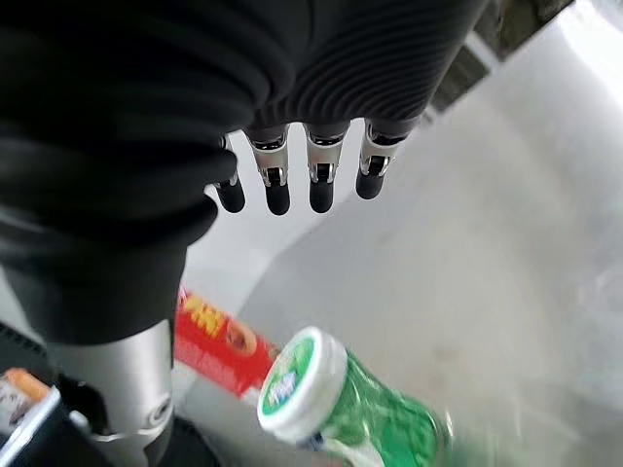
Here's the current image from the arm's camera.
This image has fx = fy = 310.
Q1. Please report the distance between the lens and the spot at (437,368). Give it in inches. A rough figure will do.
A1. 8

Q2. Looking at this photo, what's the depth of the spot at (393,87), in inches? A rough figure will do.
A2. 3

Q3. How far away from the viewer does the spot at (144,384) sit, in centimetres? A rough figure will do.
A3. 7

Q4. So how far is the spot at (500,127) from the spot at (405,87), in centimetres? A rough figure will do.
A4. 32

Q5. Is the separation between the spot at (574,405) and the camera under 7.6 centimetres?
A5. No

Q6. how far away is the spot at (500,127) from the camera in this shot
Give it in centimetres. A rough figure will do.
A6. 32

